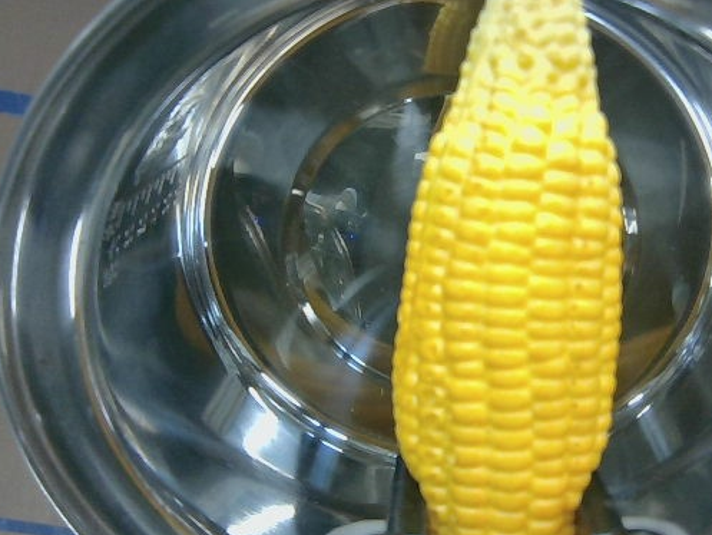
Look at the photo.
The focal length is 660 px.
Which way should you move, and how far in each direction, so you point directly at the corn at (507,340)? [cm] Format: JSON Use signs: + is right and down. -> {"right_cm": 0.0, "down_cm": -4.6}
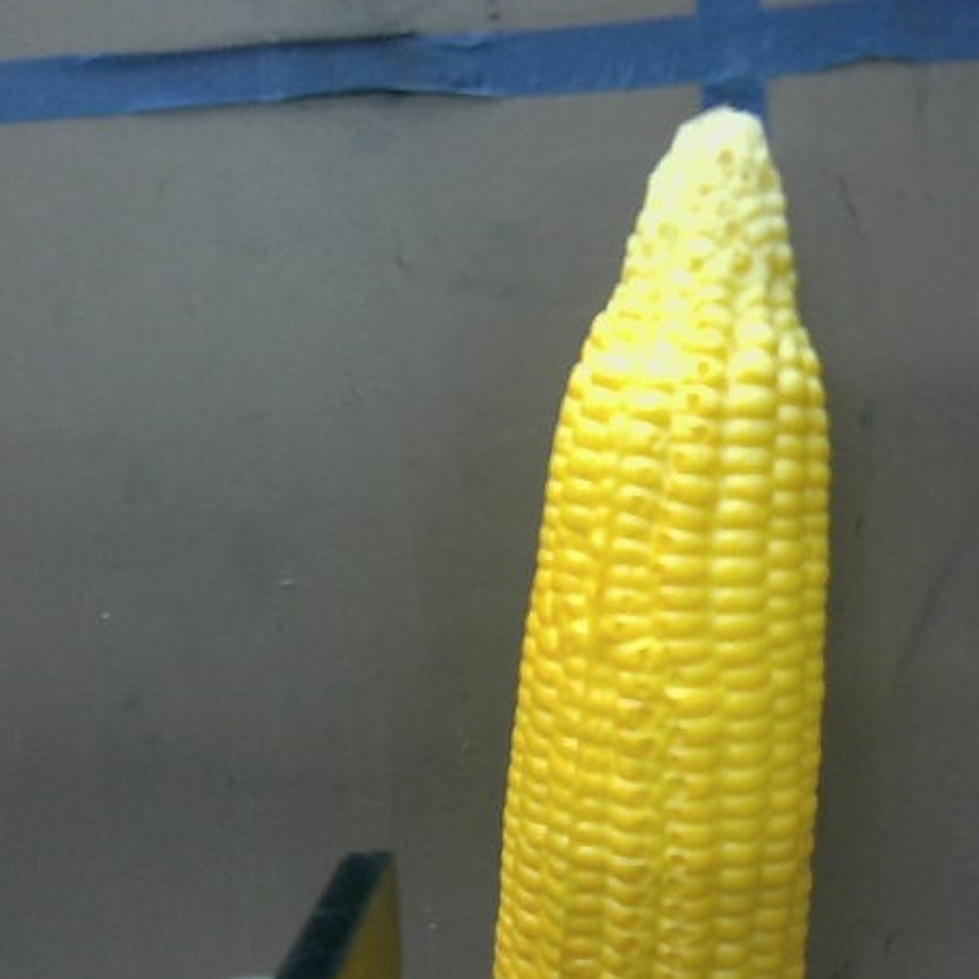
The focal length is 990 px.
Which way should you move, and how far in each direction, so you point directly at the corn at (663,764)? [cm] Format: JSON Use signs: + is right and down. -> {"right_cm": -0.6, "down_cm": -2.5}
